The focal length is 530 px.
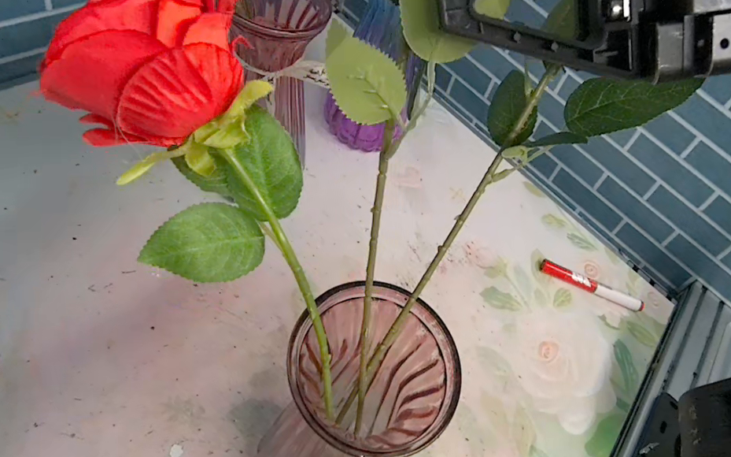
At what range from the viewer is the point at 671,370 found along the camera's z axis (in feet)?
1.997

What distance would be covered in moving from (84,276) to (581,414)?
1.663ft

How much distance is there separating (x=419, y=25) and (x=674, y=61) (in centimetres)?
9.0

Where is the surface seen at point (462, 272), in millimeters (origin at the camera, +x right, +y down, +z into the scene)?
(121, 51, 623)

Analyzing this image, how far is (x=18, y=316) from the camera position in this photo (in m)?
0.495

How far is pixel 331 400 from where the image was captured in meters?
0.302

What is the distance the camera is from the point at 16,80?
2.117 feet

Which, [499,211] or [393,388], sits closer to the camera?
[393,388]

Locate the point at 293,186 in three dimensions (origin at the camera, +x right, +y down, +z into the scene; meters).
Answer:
(-0.028, -0.016, 0.234)

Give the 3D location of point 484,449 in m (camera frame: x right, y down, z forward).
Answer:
(0.120, 0.202, 0.505)

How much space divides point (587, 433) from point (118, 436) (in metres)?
0.440

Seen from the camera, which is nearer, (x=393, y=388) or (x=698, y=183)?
(x=393, y=388)

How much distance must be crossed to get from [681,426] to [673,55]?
0.410 meters

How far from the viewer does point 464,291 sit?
1.995 ft

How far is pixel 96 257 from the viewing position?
0.539 meters

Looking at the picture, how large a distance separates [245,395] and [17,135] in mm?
346

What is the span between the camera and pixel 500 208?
2.295ft

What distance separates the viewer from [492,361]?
1.844 feet

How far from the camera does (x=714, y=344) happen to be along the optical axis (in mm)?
647

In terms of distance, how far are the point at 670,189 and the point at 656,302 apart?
0.150m
